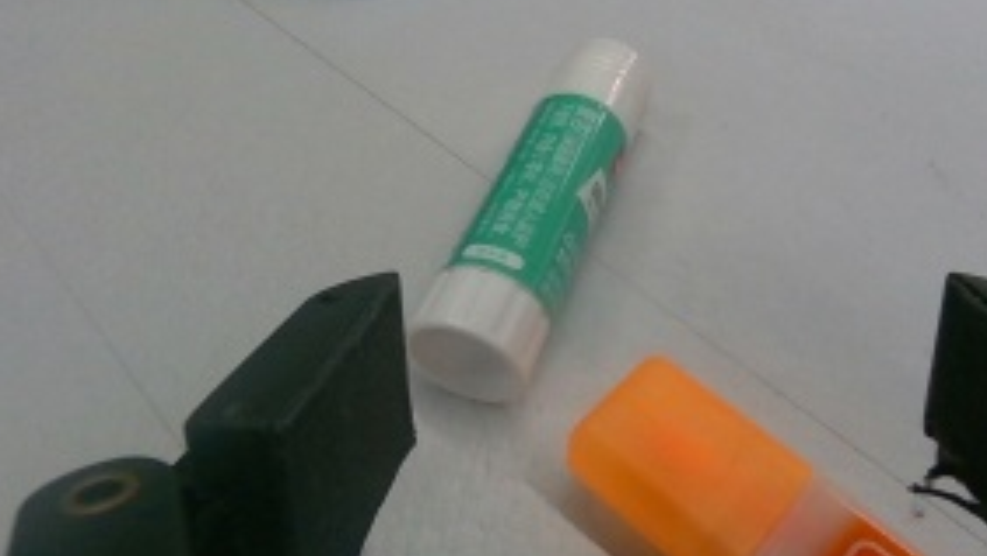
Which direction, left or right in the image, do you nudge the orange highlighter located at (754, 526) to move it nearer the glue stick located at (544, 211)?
left
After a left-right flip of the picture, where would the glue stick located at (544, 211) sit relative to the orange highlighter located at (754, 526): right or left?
right
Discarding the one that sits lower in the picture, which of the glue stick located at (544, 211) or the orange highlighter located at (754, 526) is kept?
the glue stick
